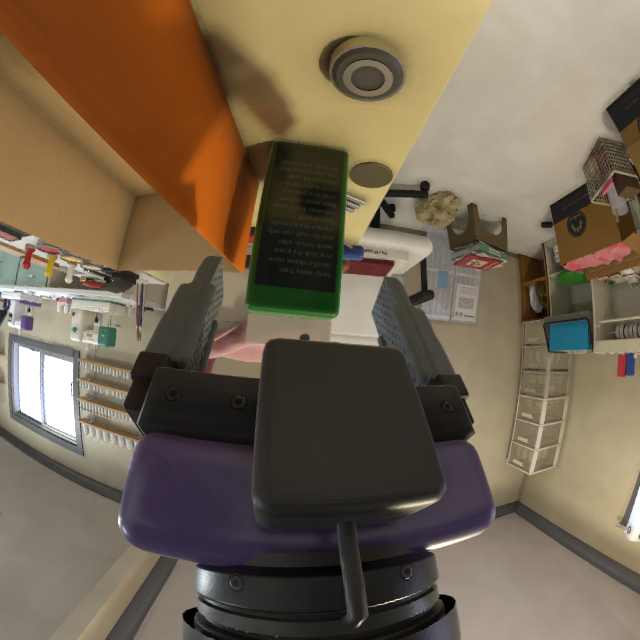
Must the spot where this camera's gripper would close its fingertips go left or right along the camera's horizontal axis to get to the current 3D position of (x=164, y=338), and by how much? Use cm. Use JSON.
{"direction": "left", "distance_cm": 4.6}

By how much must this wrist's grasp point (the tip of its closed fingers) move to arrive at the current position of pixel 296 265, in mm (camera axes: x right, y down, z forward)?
(-8, -23, 55)

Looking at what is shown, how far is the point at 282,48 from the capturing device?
4.67 inches

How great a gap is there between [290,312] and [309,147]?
157 mm

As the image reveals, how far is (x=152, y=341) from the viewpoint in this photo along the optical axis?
0.09m

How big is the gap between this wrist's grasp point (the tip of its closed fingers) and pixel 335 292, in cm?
6.3

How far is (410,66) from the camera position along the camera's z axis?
0.407 ft

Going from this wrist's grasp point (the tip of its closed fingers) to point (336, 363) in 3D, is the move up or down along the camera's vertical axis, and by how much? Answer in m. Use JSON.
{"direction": "down", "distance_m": 0.028}

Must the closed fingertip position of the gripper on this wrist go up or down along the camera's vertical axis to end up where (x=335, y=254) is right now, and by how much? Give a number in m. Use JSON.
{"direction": "up", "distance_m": 0.033}

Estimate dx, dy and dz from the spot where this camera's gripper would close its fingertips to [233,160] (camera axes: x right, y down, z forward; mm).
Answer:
(-68, -124, 54)

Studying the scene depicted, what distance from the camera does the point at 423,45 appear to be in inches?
4.08

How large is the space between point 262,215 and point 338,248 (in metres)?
0.07

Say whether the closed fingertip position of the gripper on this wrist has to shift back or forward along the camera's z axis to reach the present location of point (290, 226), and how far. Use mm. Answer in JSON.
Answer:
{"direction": "forward", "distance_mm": 57}

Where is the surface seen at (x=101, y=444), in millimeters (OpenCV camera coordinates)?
(-1804, 1028, 1611)

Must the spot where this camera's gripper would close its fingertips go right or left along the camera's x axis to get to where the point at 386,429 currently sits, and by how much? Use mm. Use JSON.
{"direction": "right", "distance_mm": 21}

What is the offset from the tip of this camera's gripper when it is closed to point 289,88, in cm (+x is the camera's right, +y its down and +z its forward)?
(-1.3, -15.7, 0.1)

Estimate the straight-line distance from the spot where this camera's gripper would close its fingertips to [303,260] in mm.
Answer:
63

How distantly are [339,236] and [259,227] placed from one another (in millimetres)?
66

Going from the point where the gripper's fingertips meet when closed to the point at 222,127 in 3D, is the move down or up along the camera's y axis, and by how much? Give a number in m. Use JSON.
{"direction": "up", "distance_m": 0.134}

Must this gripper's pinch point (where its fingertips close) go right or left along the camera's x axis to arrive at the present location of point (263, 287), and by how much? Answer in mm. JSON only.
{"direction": "left", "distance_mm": 33}
